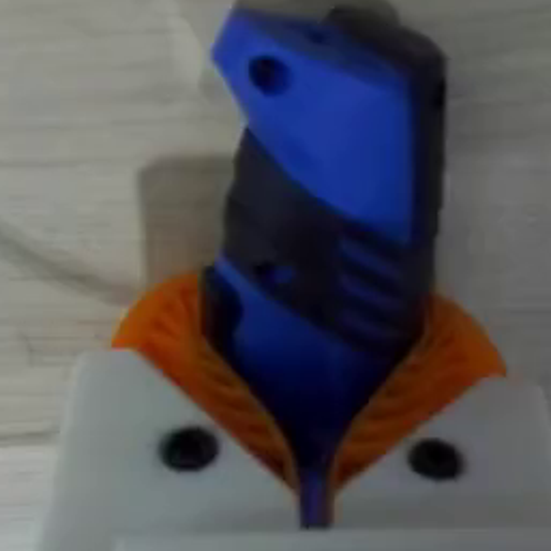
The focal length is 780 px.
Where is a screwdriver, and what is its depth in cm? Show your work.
Location: (326, 194)
Opposite edges: (224, 248), (434, 254)
Size in the image = sqrt((434 - 224)^2 + (254 - 248)^2) = 210 px
True size ≈ 4.6 cm
Depth = focal length * true size / size in the image = 780 * 4.6 / 210 = 17.1 cm
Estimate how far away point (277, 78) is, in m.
0.165
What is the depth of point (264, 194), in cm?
17.0
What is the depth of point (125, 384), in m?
0.166
